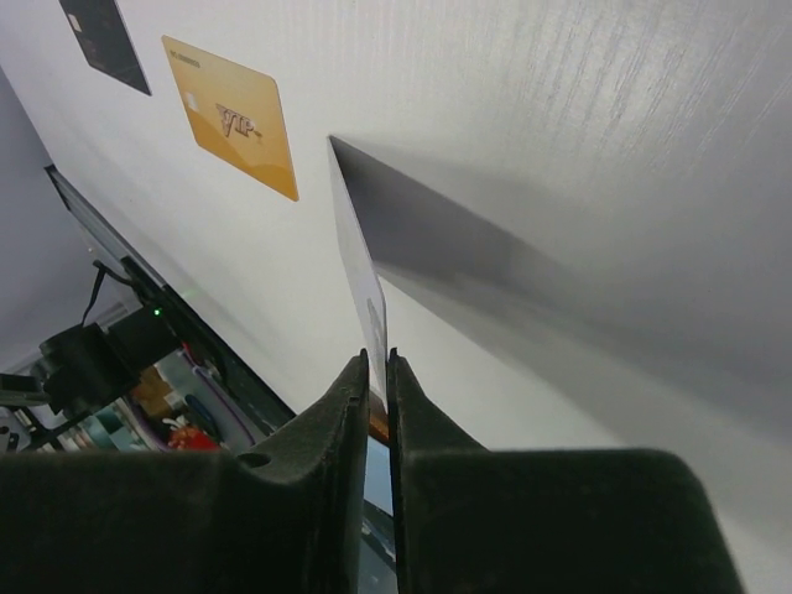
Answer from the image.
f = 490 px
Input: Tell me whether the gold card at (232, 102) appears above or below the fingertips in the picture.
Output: Above.
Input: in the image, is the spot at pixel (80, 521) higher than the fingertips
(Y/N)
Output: N.
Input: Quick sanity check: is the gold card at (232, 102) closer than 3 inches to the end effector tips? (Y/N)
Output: N.
